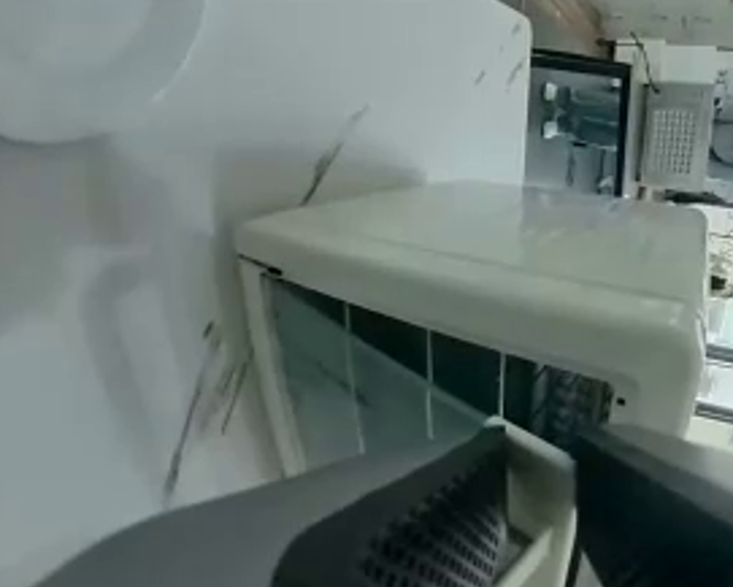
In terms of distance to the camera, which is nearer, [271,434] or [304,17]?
[304,17]

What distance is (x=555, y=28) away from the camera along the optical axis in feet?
7.640

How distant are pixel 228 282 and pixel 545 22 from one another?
2.817m

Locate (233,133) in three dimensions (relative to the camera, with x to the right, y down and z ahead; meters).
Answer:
(-0.087, -0.096, 0.259)

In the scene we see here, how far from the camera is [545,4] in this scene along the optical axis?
2.117 metres

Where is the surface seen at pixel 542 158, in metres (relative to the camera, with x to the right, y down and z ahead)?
(1.064, -0.852, 2.313)

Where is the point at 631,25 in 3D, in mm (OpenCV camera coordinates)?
(2514, -2775, 3000)

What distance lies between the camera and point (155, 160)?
230 millimetres

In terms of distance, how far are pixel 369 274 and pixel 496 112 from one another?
397 millimetres

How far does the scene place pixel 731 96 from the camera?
8.385 ft

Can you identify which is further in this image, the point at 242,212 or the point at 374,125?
the point at 374,125

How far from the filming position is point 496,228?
215mm

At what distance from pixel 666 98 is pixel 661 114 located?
0.069 meters

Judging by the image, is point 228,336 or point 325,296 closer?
point 325,296

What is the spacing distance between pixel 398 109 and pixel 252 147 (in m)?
0.148

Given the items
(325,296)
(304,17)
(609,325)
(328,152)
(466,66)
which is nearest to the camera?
(609,325)

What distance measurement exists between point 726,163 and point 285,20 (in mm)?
2360

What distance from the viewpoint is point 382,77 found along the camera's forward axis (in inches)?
12.95

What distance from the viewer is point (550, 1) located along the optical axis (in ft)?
7.238

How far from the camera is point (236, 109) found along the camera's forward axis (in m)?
0.254

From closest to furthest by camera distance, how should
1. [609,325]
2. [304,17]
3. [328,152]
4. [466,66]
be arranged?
1. [609,325]
2. [304,17]
3. [328,152]
4. [466,66]

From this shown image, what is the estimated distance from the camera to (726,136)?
146.2 centimetres

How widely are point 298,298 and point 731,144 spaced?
2.365 metres
